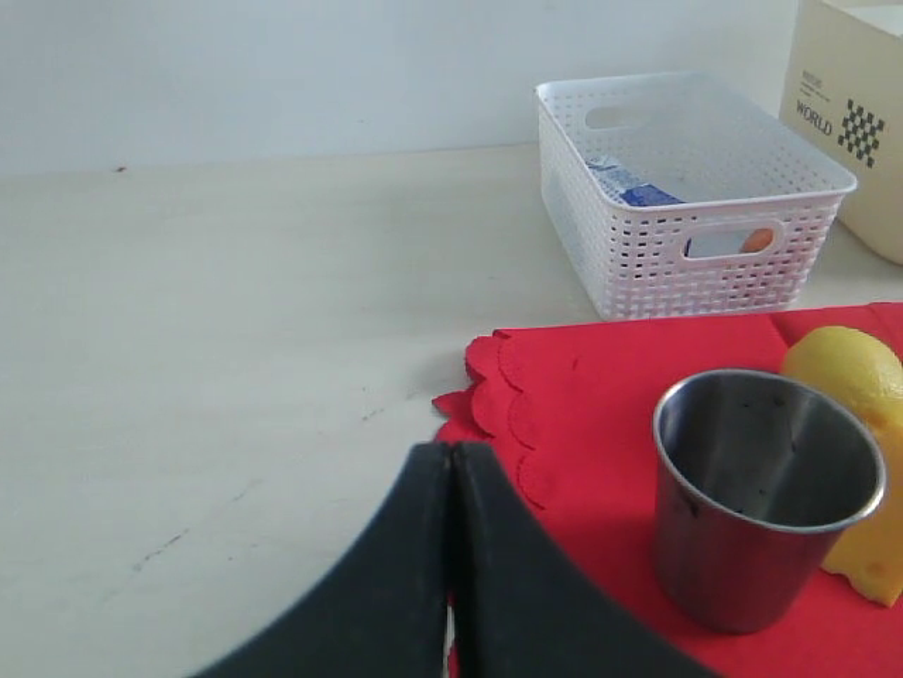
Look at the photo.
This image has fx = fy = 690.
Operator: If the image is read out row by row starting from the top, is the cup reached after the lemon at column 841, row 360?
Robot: Yes
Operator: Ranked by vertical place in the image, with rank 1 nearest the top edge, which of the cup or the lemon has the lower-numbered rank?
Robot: The lemon
